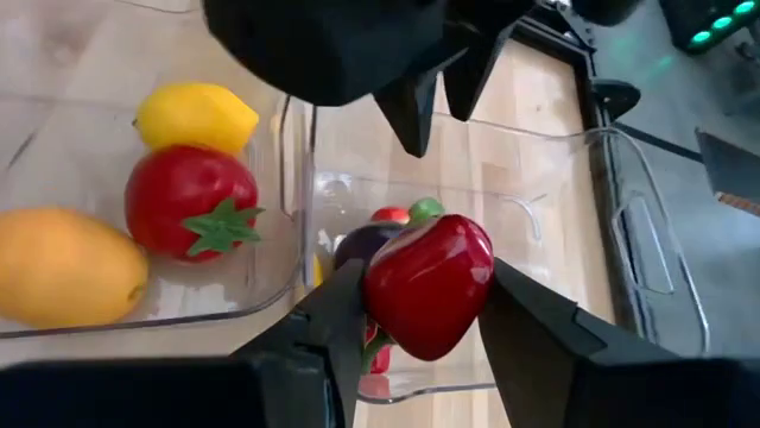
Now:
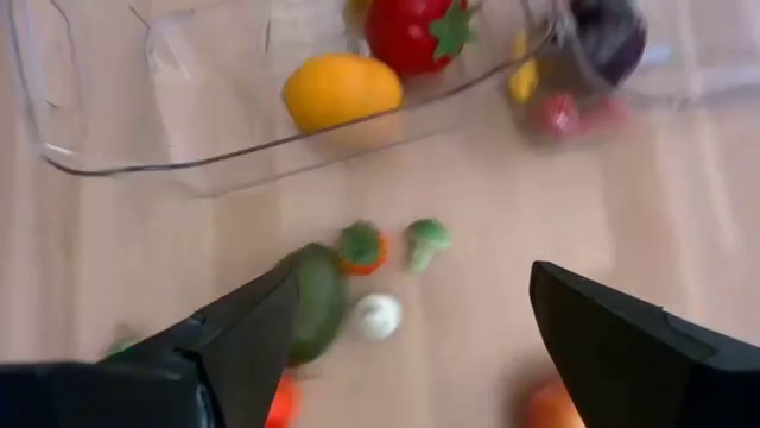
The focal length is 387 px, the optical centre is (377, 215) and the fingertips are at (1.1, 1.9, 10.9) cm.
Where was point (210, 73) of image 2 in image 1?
out of view
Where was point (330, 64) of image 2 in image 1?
[34, 227]
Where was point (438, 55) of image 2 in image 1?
[200, 248]
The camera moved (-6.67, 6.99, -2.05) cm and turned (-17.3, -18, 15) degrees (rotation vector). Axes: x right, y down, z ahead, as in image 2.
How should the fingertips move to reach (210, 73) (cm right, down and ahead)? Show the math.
Same point in image 1: out of view, so can't triangulate
Depth ≈ 28.7 cm
Right of the camera = (x - centre x) × depth / focal length = (210 - 377) × 28.7 / 387 = -12.4 cm
Down from the camera = (y - centre y) × depth / focal length = (73 - 215) × 28.7 / 387 = -10.5 cm
From the fingertips = (right, down, depth) - fingertips = (-12.4, -10.5, 28.7) - (1.1, 1.9, 10.9) = (-13.5, -12.4, 17.8) cm
Would closing now pinch that exact spot? no
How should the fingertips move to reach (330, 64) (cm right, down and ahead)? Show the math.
Same point in image 1: (34, 227)
Lens distortion: small
With the camera's turn undone = (34, 227) rotated by (17.3, 18, -15) degrees = (204, 177)
Shift in x = 204 - 330 = -126 px
Pixels from centre = 204 - 377 = -173 px
Depth = (focal length × move right - pixels from centre × move ahead) / shift = (387 × (-6.67) - (-173) × (-2.05)) / (-126) = (-2581.29 - 354.65) / (-126) = -2935.94 / (-126) = 23.3 cm
Right of the camera = (x - centre x) × depth / focal length = (330 - 377) × 23.3 / 387 = -2.8 cm
Down from the camera = (y - centre y) × depth / focal length = (64 - 215) × 23.3 / 387 = -9.1 cm
From the fingertips = (right, down, depth) - fingertips = (-2.8, -9.1, 23.3) - (1.1, 1.9, 10.9) = (-3.9, -11.0, 12.4) cm
Would closing now pinch that exact spot? no
